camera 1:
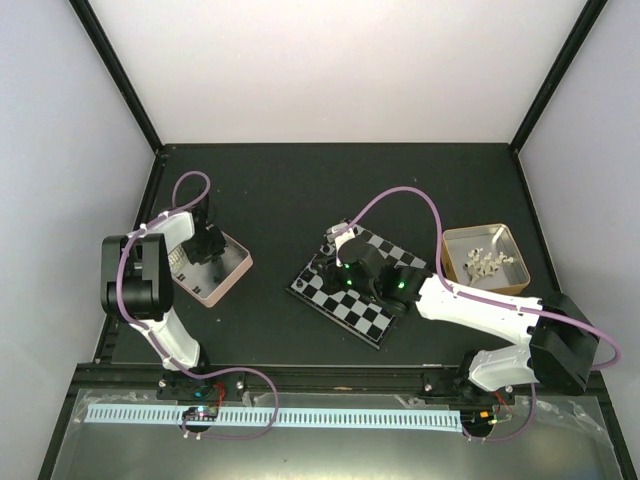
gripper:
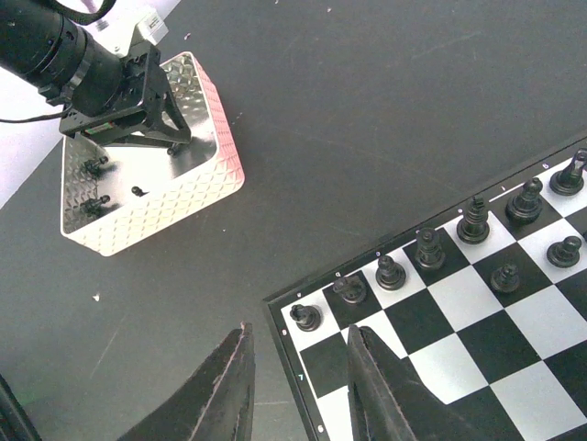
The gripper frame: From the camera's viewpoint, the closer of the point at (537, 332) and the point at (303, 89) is the point at (537, 332).
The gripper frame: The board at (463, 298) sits 22.1 centimeters from the camera.
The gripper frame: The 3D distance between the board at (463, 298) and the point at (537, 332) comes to 4.1 centimeters.
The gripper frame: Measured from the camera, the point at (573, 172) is 21.0 centimeters away.
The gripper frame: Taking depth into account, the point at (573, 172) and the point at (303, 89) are 25.0 centimeters apart.
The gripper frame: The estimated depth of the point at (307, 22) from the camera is 42.3 centimeters.
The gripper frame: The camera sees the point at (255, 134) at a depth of 36.8 centimeters.
